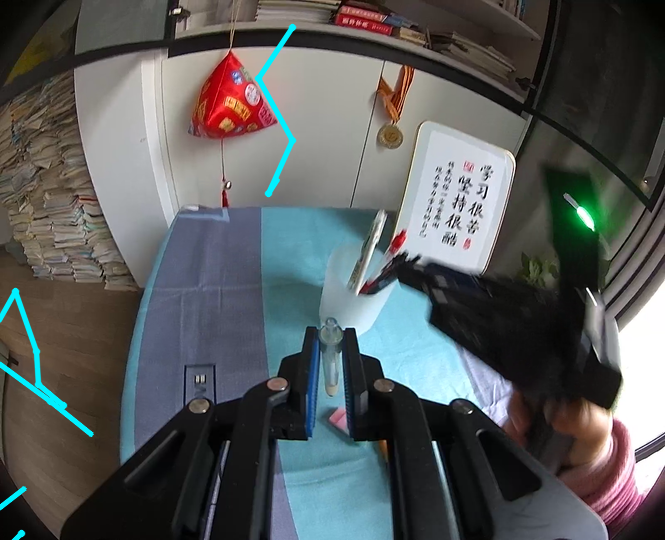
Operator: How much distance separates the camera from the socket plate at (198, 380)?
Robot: 23.7 cm
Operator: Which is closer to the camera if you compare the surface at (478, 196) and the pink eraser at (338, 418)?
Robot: the pink eraser at (338, 418)
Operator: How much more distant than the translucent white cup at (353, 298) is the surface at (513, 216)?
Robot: 50.4 cm
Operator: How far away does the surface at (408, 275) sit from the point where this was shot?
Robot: 19.4 cm
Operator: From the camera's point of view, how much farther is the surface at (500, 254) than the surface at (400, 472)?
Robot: 78.1 cm
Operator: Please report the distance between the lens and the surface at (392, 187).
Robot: 71.3 cm
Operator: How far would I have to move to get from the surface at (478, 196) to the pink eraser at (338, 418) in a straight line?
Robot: 39.2 cm
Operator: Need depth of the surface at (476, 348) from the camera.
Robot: 10.3 cm
